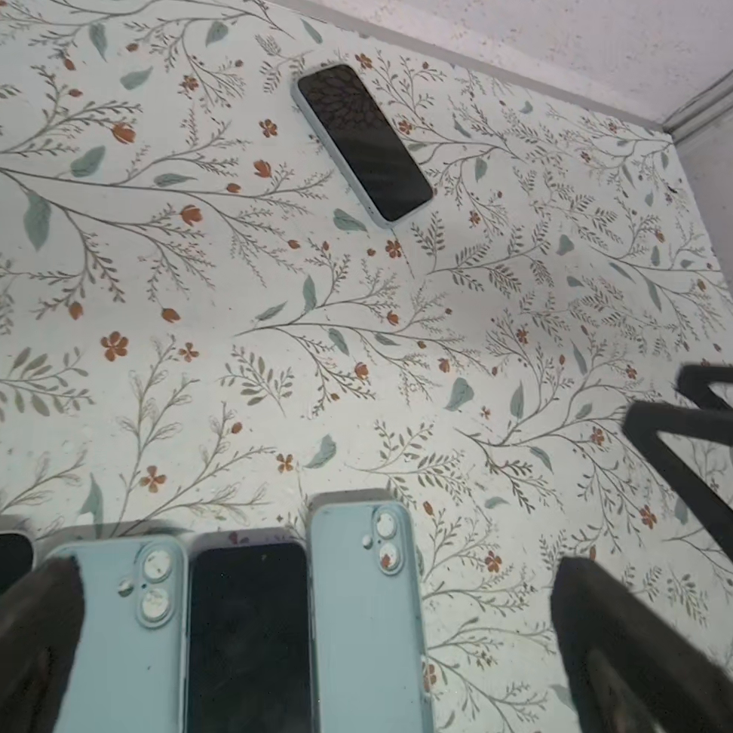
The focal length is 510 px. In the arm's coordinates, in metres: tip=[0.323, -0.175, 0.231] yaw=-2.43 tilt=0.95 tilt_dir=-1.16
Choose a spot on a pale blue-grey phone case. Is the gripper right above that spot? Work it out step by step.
Pale blue-grey phone case: at (121, 709)
Where the gripper would land: (152, 557)
Error right in the picture ~ -0.007 m
Error up in the picture ~ -0.065 m
Picture right, in the arm's axes = (cos(yaw), sin(yaw)) = (cos(-2.43), sin(-2.43)) = (-0.757, -0.653)
Picture up, in the arm's axes = (-sin(yaw), cos(yaw)) = (0.653, -0.757)
Move = error right * picture right + error up * picture up = -0.007 * (-0.757, -0.653) + (-0.065) * (0.653, -0.757) = (-0.037, 0.054) m
Target = tip + move = (0.323, -0.175) + (-0.037, 0.054) = (0.286, -0.121) m
Length of the move = sqrt((-0.037)**2 + 0.054**2) = 0.065 m
Lined up (within 0.02 m)? 0.065 >= 0.02, so no
